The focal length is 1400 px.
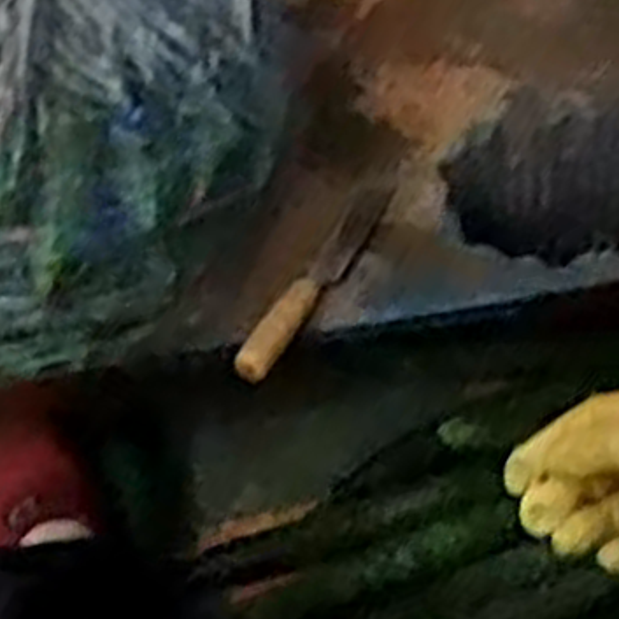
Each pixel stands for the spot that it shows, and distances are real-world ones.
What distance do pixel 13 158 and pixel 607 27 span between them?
686 millimetres

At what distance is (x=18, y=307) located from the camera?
853mm

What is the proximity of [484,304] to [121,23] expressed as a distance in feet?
1.09

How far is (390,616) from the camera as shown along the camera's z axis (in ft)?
3.18

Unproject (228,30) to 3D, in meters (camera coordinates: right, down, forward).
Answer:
(-0.052, -0.181, 0.905)

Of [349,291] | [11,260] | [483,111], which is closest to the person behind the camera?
[11,260]

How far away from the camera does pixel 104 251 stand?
87.3 centimetres

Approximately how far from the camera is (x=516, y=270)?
1.03 m

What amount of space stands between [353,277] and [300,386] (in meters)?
0.12

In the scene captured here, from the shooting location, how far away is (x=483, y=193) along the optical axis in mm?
1076

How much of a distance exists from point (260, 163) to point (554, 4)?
49.1 cm

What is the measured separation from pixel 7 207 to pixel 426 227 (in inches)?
13.43

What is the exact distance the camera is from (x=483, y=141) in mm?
1098

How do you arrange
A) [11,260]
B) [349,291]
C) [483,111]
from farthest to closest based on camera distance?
[483,111] → [349,291] → [11,260]

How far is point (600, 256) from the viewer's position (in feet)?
3.34

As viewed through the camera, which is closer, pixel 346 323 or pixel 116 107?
pixel 116 107

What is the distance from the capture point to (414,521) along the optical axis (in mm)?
1016

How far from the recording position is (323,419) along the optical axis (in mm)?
1096

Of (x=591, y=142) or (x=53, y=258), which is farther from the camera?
(x=591, y=142)

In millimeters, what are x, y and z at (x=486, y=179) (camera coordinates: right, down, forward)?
(137, -101, 1083)

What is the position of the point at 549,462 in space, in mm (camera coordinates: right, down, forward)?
(114, 72, 664)

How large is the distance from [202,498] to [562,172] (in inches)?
15.16
